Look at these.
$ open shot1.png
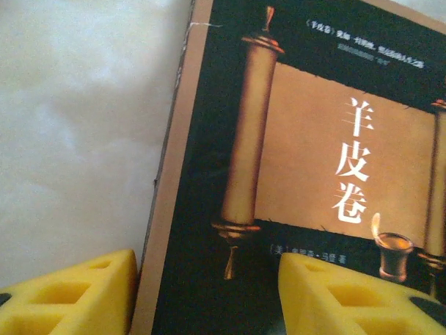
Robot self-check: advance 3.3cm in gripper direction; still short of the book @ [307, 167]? No
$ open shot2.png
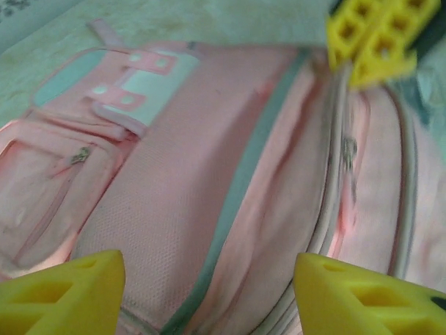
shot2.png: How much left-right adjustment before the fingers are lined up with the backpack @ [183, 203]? 1.6cm to the left
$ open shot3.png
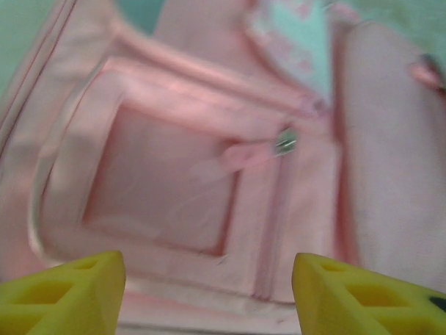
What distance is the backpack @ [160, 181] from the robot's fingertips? 7.0cm
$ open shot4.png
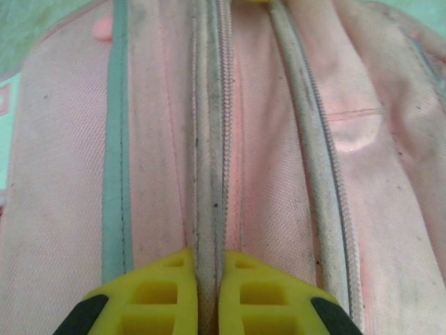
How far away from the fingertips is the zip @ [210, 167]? 3.2cm
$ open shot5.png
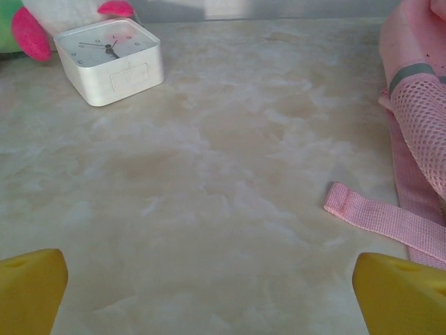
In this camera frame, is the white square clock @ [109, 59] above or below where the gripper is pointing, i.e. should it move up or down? Up
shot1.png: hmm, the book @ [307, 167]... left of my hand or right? Right
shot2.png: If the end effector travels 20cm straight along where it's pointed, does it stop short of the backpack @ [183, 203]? No
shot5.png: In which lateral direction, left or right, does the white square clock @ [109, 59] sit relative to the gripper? Left
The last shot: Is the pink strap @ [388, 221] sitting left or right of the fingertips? Right
